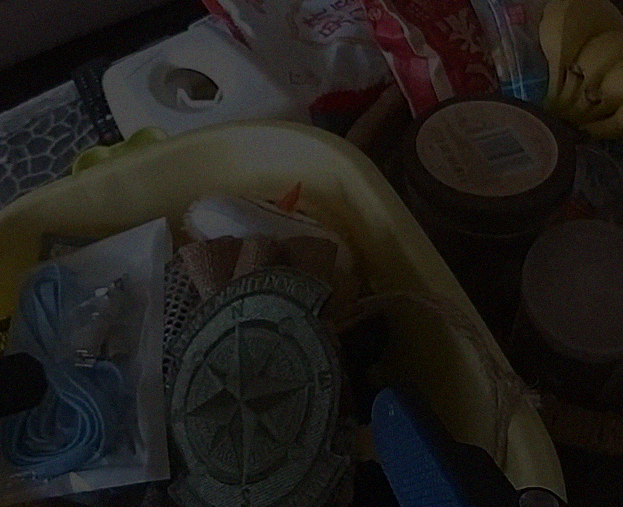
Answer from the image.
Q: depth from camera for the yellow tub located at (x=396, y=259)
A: Around 21.7 cm
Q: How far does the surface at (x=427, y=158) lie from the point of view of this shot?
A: Around 30.5 cm
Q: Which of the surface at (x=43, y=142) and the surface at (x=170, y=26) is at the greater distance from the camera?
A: The surface at (x=170, y=26)
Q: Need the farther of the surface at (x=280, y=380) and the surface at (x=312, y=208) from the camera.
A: The surface at (x=312, y=208)
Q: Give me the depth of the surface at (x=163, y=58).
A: Around 43.7 cm
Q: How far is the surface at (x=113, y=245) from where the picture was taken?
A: Around 25.6 cm
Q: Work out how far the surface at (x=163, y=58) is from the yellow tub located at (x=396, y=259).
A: Around 30.9 cm
